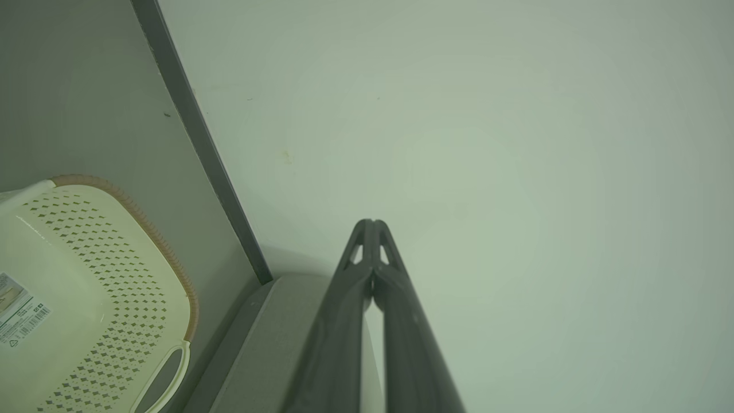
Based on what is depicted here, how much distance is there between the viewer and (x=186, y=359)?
409mm

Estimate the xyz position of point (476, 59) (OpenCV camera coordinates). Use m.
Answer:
(0.180, -0.273, 0.464)

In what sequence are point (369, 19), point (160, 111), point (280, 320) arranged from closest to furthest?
point (369, 19), point (160, 111), point (280, 320)

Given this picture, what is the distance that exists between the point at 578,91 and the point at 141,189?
2.620 feet

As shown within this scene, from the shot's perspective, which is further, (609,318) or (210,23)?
(609,318)

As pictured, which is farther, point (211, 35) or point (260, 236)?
point (260, 236)

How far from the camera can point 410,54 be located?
0.472 metres

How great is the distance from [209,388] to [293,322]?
0.728ft

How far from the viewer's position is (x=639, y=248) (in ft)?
2.003

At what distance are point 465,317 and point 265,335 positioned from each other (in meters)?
0.555

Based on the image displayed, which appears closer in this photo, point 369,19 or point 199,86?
point 369,19

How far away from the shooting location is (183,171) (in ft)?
1.949

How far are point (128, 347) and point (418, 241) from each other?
59.0 cm

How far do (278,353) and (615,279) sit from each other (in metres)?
0.833

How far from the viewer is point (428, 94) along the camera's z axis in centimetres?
50.5

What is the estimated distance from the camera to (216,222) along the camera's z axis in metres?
0.692

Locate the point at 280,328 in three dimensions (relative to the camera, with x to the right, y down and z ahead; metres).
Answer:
(-0.217, 0.263, 0.664)

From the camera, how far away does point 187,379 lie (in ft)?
1.866

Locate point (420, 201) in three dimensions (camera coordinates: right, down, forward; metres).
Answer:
(0.114, -0.042, 0.627)

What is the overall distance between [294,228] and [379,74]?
412mm

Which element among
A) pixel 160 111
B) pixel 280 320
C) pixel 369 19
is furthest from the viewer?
pixel 280 320

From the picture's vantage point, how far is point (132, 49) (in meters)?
0.477

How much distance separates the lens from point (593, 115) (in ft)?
1.572
